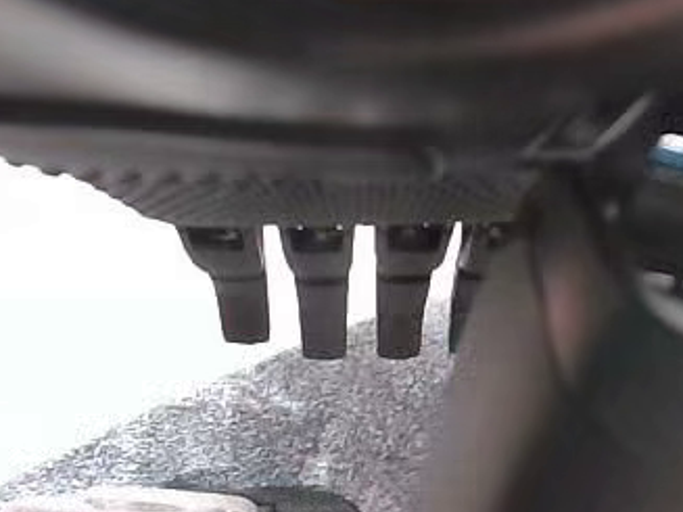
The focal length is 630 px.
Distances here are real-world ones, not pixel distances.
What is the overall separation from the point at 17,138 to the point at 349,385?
56.0cm

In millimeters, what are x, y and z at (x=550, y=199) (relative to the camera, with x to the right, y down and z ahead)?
(20, -5, 61)

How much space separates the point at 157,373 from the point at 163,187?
557mm

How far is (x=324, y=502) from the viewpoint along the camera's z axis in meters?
0.544

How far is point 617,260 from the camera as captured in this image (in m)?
0.055

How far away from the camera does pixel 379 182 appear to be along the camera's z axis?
7.1 centimetres

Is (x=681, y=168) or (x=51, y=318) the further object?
(x=51, y=318)

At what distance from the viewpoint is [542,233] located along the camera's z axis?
0.062m

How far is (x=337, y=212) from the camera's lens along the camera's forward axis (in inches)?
3.15

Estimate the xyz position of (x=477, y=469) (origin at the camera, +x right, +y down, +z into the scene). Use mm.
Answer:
(15, 24, 68)

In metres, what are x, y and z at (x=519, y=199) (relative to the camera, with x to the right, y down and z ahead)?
(0.019, -0.006, 0.068)

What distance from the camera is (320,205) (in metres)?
0.079

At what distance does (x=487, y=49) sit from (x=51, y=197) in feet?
2.196

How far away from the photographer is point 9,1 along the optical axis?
5.7cm

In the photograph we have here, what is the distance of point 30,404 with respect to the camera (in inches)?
22.85

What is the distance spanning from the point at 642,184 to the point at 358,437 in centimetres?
56.5

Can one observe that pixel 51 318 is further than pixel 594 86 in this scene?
Yes

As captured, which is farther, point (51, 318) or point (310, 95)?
point (51, 318)

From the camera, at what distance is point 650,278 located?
0.176ft

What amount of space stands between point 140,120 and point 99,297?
0.599 metres
